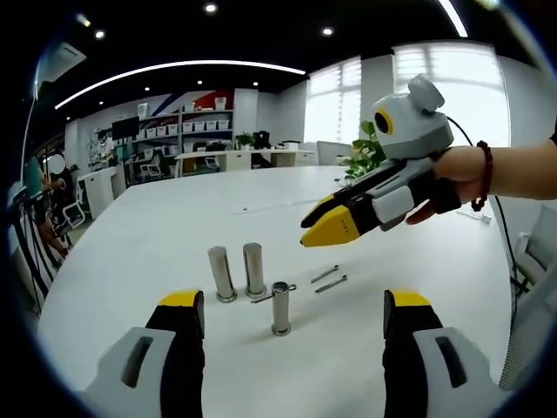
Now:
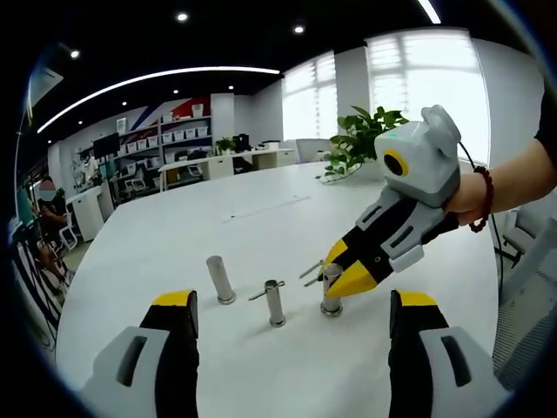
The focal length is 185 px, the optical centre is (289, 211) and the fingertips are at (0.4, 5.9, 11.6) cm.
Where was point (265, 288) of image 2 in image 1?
[273, 291]
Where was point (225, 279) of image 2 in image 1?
[227, 274]
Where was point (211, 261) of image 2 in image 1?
[213, 252]
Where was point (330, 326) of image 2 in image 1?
[334, 338]
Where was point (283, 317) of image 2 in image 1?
[288, 325]
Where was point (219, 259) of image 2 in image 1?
[223, 251]
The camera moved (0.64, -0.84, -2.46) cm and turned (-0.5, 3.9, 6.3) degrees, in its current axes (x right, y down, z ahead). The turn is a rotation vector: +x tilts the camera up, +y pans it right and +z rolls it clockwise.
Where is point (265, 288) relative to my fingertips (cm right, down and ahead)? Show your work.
Match in image 1: (273, 291)
Lens distortion: small
With the camera's turn undone = (273, 291) rotated by (0.5, -3.9, -6.3) degrees = (269, 292)
Parallax in x = 269 - 265 = 4 px, too small to triangulate
Depth by eye: about 15.7 cm
Right of the camera: about -2.1 cm
Down from the camera: about 7.0 cm
From the fingertips = (right, down, depth) - fingertips = (-2.1, 7.0, 15.7) - (0.4, 5.9, 11.6) = (-2.5, 1.1, 4.1) cm
Between the fingers? no
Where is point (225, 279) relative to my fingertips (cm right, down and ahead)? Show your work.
Match in image 1: (227, 274)
Lens distortion: small
With the camera's turn undone = (227, 274) rotated by (0.5, -3.9, -6.3) degrees = (220, 281)
Parallax in x = 220 - 225 = -5 px, too small to triangulate
Depth by eye: about 20.1 cm
Right of the camera: about -7.6 cm
Down from the camera: about 8.0 cm
From the fingertips = (right, down, depth) - fingertips = (-7.6, 8.0, 20.1) - (0.4, 5.9, 11.6) = (-8.0, 2.1, 8.5) cm
Between the fingers? no
